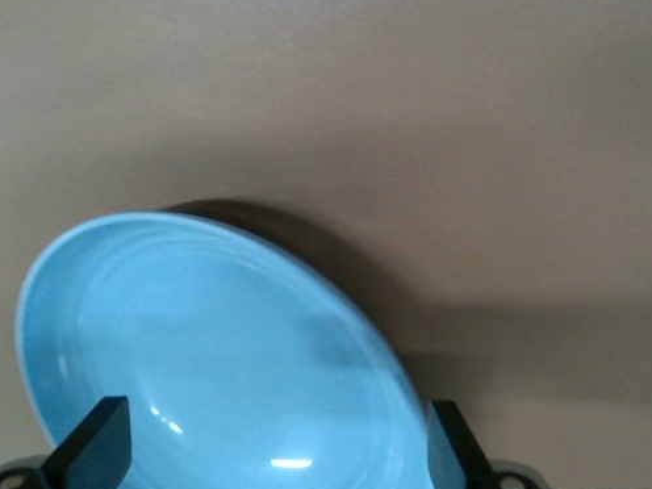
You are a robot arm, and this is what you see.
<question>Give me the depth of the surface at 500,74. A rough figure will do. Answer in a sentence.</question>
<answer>The surface at 500,74 sits about 6 in away.</answer>
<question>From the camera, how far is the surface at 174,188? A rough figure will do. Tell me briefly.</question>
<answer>Somewhere near 8 in.</answer>
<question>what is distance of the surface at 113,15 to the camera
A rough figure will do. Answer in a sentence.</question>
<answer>Its depth is about 7 in.</answer>
